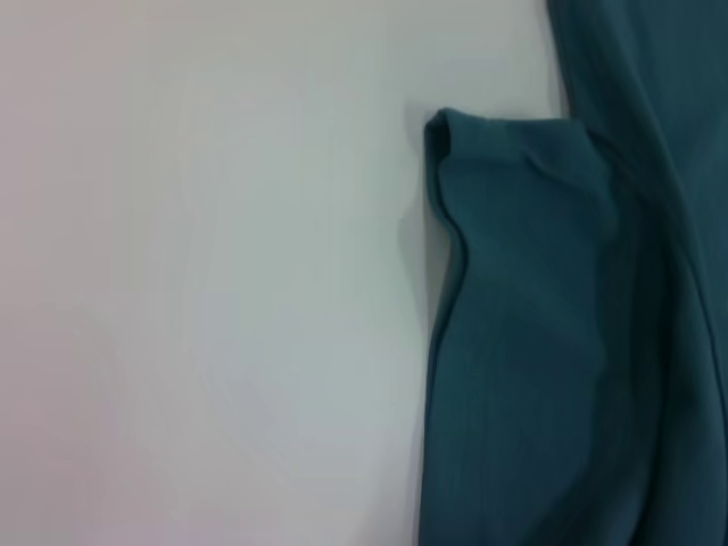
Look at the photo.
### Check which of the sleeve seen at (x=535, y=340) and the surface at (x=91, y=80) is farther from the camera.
the sleeve seen at (x=535, y=340)

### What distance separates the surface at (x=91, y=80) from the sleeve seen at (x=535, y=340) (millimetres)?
about 166 millimeters

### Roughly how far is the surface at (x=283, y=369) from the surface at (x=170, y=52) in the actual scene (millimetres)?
about 107 millimeters

